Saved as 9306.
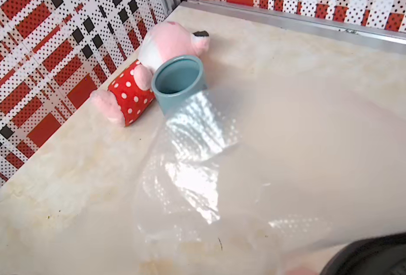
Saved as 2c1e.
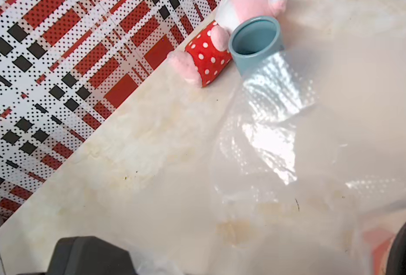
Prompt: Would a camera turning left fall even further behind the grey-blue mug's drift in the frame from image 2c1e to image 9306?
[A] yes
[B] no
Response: B

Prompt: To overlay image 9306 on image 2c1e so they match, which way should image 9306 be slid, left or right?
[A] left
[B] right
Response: B

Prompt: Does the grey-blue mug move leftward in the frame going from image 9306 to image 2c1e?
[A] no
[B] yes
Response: A

